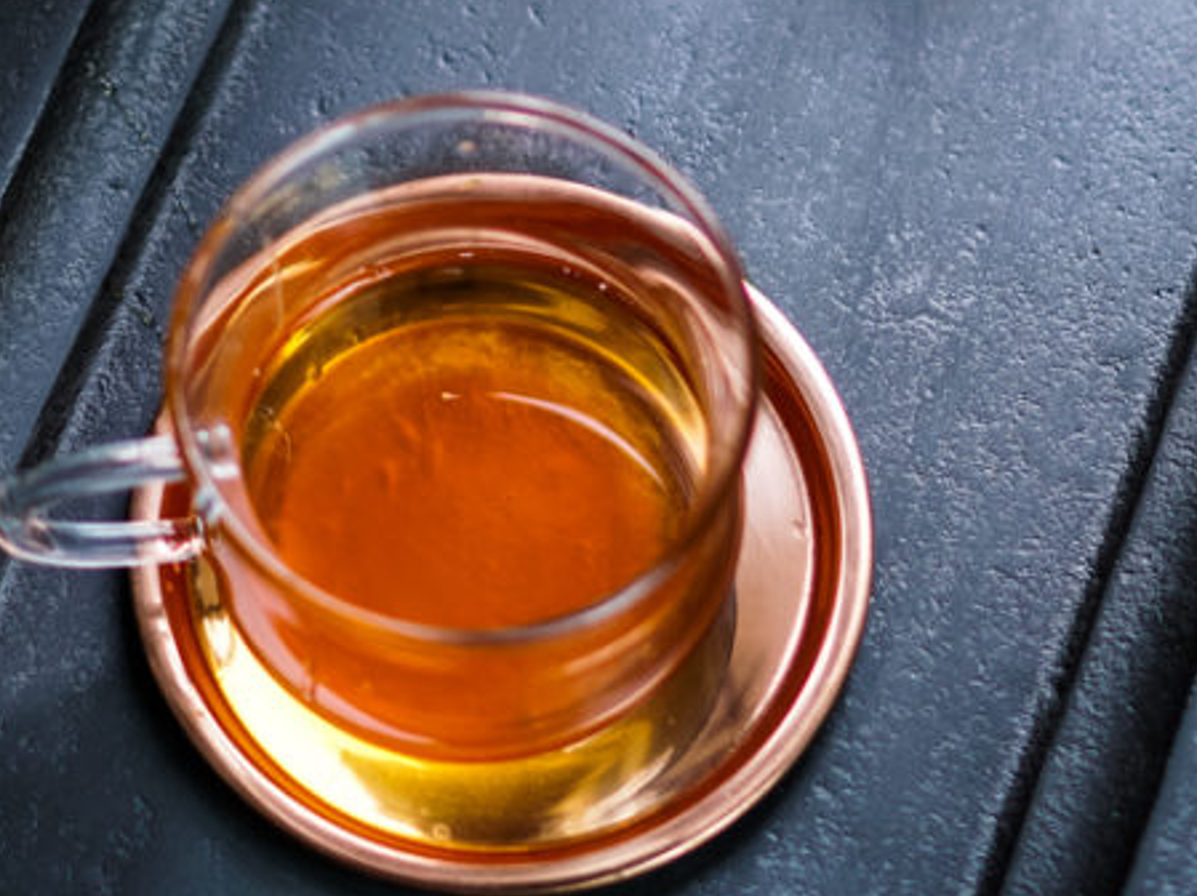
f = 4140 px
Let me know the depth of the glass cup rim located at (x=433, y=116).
57.3cm from the camera.
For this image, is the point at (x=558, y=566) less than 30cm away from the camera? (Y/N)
N
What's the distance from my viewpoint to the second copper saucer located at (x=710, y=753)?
Depth: 57.5cm.
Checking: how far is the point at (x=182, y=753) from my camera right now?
Somewhere near 57.8cm.
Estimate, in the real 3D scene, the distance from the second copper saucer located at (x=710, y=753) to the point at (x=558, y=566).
Somewhere around 3.5cm.
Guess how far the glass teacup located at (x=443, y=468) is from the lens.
Approximately 57.7cm.
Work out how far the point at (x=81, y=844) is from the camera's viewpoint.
57.4cm or so.
